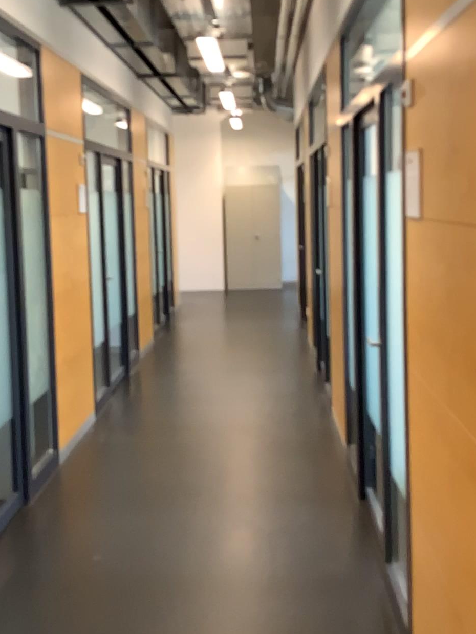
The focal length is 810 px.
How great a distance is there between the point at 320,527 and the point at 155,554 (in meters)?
0.83

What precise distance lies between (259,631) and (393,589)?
0.53 m

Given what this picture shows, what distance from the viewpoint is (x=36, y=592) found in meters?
3.45

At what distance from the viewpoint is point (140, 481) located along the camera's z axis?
473 cm

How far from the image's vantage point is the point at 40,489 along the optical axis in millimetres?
4605

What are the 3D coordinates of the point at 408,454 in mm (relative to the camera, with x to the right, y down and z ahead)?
(555, 446, 2672)

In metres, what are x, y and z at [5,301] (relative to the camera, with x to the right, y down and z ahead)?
(-1.25, -0.08, 4.31)

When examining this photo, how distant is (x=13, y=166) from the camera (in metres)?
4.20

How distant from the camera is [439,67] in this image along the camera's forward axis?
6.89ft

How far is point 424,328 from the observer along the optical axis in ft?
8.16

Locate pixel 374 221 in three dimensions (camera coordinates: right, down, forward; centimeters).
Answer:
(67, -47, 395)

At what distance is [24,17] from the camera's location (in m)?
4.39

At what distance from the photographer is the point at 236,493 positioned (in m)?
4.52

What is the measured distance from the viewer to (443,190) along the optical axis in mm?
2119
